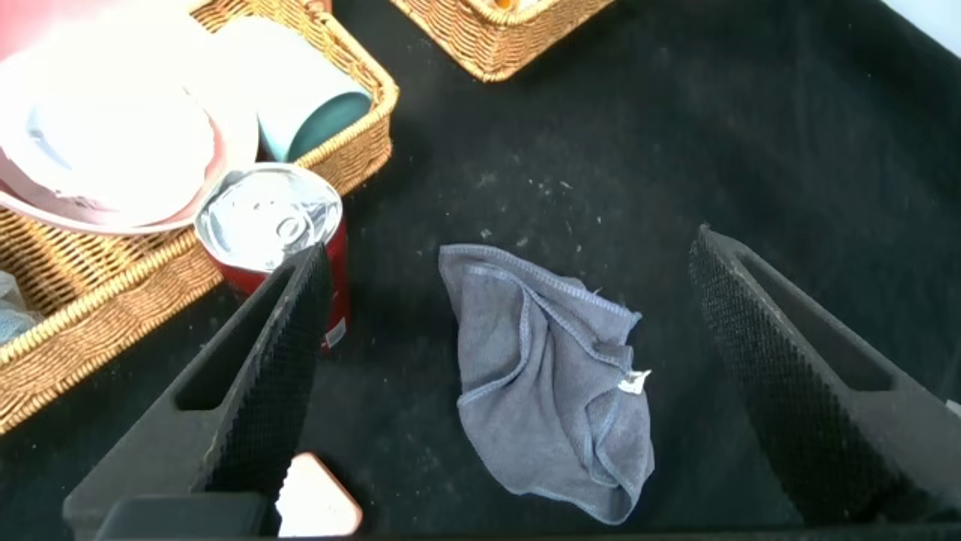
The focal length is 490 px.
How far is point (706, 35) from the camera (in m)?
0.521
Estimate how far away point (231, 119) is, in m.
0.305
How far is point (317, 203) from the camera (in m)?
0.206
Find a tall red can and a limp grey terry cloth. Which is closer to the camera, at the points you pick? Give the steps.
Tall red can: pixel (272, 211), depth: about 20.1 cm
Limp grey terry cloth: pixel (551, 403), depth: about 30.7 cm
Compare the depths: 20.1 < 30.7
Answer: tall red can
